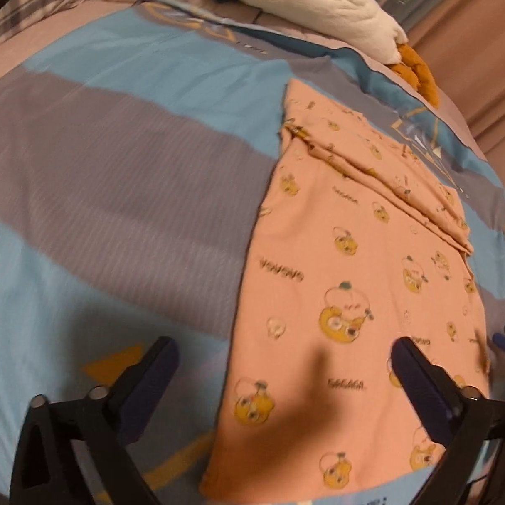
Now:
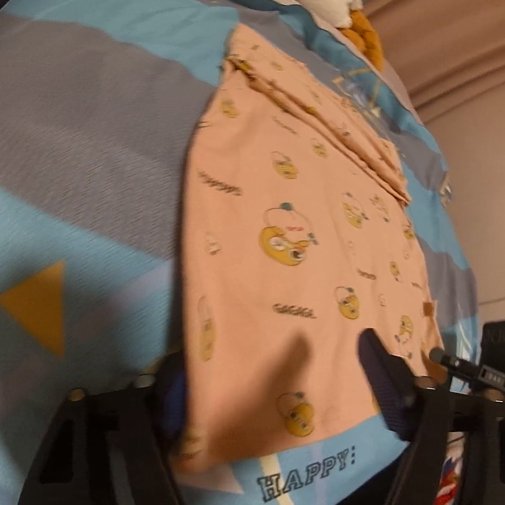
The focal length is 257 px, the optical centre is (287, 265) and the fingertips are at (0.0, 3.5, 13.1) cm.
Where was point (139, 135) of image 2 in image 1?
[205, 224]
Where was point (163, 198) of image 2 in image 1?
[230, 287]
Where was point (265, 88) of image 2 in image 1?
[324, 155]
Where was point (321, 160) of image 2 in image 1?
[381, 225]
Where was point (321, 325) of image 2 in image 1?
[370, 395]
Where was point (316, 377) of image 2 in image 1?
[358, 441]
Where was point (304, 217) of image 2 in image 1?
[361, 293]
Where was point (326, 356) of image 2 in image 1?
[370, 422]
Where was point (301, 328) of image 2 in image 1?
[351, 399]
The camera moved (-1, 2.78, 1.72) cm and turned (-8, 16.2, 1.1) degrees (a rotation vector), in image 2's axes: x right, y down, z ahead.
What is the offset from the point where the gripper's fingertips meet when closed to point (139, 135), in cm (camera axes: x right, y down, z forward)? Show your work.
Match in image 1: (205, 224)
Lens distortion: too large to triangulate
Estimated depth ~ 11.1 cm
Right of the camera ~ -8.2 cm
Down from the camera ~ -7.2 cm
Offset = (right, down, depth) - fingertips = (-8.2, -7.2, 11.1) - (0.0, 3.5, 13.1) = (-8.2, -10.7, -2.0) cm
Is that point where the fingertips would close? no
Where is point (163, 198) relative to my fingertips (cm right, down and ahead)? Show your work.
Match in image 1: (230, 287)
Lens distortion: too large to triangulate
Estimated depth ~ 11.3 cm
Right of the camera ~ -6.1 cm
Down from the camera ~ -3.3 cm
Offset = (right, down, depth) - fingertips = (-6.1, -3.3, 11.3) - (0.0, 3.5, 13.1) = (-6.1, -6.8, -1.8) cm
Is that point where the fingertips would close? no
